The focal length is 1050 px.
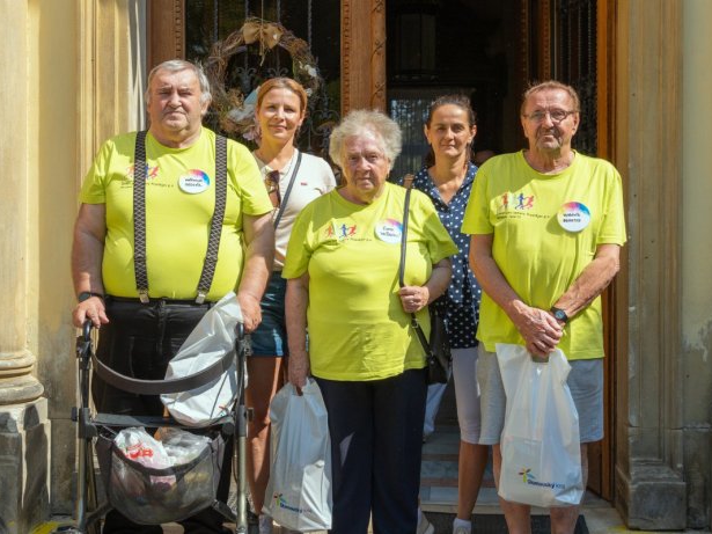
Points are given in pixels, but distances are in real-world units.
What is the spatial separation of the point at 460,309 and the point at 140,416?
1.41 meters

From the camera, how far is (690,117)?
15.9 feet

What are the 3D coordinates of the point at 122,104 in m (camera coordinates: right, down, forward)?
(-1.11, -0.77, 4.97)

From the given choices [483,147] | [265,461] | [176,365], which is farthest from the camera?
[483,147]

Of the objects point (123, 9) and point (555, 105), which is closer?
point (555, 105)

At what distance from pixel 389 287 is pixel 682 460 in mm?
1838

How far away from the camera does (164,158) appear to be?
13.2 ft

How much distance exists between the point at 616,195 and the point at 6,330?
2718 millimetres

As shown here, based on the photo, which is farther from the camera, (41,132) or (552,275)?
(41,132)

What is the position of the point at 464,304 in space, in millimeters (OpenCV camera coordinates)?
(466, 159, 4491)

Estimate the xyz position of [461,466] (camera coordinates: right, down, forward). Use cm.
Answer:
(45, 85, 448)

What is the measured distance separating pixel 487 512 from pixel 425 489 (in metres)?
0.43

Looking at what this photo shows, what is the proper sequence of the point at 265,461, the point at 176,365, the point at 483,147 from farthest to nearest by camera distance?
1. the point at 483,147
2. the point at 265,461
3. the point at 176,365

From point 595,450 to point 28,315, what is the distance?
9.46 ft

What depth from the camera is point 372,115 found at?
411cm

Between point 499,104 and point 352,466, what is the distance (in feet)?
23.9

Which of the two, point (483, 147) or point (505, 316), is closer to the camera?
point (505, 316)

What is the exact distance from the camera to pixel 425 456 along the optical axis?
5901 millimetres

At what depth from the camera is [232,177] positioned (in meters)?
4.08

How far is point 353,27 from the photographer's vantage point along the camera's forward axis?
557 cm

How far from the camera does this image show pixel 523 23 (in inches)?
300

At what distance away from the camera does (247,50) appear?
5.48 m

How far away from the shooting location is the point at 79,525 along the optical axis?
375 cm
